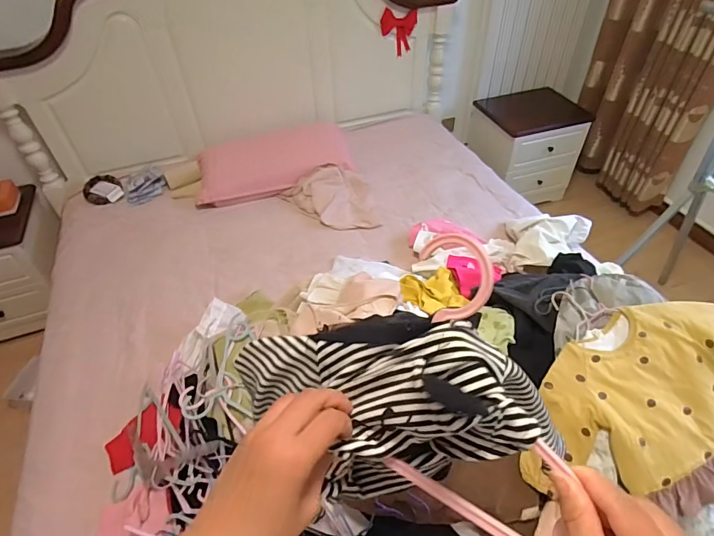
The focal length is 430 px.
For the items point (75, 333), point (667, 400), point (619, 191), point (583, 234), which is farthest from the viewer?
point (619, 191)

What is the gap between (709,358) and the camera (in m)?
0.831

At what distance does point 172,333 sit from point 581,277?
112.0 centimetres

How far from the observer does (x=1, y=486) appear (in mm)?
1444

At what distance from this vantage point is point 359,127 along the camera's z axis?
2.110 metres

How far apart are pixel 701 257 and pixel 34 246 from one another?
2756 mm

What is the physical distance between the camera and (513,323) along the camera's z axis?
101.8 centimetres

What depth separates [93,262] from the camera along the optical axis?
4.888 ft

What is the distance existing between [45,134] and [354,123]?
1.280 m

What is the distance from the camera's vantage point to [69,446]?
1.011 metres

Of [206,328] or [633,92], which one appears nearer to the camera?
[206,328]

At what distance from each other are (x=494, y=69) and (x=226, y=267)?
1700mm

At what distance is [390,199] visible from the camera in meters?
1.679

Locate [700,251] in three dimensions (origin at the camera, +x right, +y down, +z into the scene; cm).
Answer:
(150.8, -7.3, 186.7)

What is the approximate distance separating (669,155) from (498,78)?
0.894m

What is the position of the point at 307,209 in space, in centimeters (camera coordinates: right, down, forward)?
(-19.3, -22.6, 166.0)

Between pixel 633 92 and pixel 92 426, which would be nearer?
pixel 92 426

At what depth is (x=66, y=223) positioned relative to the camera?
1632 mm

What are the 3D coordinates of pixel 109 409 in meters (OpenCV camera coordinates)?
(-0.632, 0.360, 1.085)

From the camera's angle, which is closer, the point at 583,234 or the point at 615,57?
the point at 583,234

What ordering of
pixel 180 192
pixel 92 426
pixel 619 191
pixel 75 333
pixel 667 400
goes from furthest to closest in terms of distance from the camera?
pixel 619 191 → pixel 180 192 → pixel 75 333 → pixel 92 426 → pixel 667 400

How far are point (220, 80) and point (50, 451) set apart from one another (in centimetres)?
144.7

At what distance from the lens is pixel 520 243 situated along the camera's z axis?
1.351m
